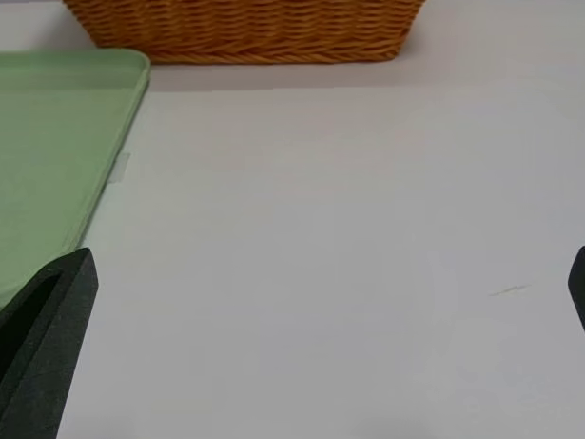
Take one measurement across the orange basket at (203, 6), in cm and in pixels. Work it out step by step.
Actual size ≈ 24.0 cm
Edge pixels: (67, 5), (420, 5)
Apparent size = 420 - 67 = 353 px
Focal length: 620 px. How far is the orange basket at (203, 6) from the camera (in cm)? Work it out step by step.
Depth = focal length × actual size / apparent size = 620 × 24.0 / 353 = 42.2 cm
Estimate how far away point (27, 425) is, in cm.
8.5
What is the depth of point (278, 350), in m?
0.243
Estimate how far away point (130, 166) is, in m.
0.350
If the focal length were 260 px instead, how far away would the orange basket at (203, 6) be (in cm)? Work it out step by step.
Depth = focal length × actual size / apparent size = 260 × 24.0 / 353 = 17.7 cm
